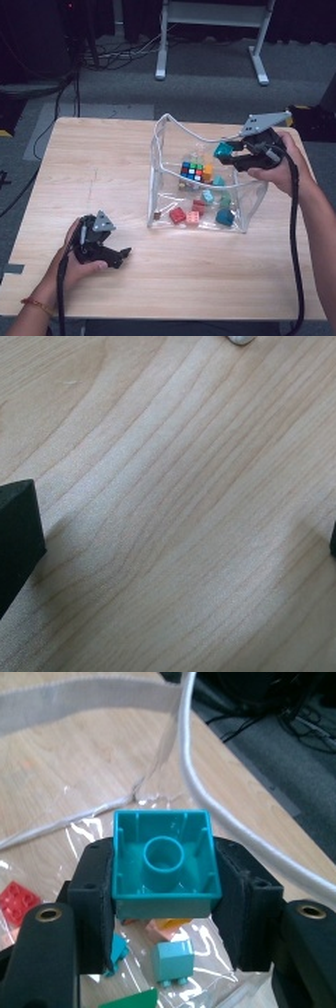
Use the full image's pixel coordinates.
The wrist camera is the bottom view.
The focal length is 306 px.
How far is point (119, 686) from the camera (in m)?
0.223
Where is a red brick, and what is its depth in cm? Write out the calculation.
Pixel: (17, 902)
Edges: (4, 916), (28, 889)
Size in the image = √((28 − 4)² + (916 − 889)²) = 36 px
Actual size ≈ 3.0 cm
Distance = focal length × actual size / size in the image = 306 × 3.0 / 36 = 25.5 cm
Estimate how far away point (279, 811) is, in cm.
41.8
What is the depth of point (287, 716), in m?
1.547
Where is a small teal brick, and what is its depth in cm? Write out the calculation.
Pixel: (172, 962)
Edges: (153, 965), (193, 960)
Size in the image = √((193 − 153)² + (965 − 960)²) = 40 px
Actual size ≈ 3.5 cm
Distance = focal length × actual size / size in the image = 306 × 3.5 / 40 = 26.8 cm
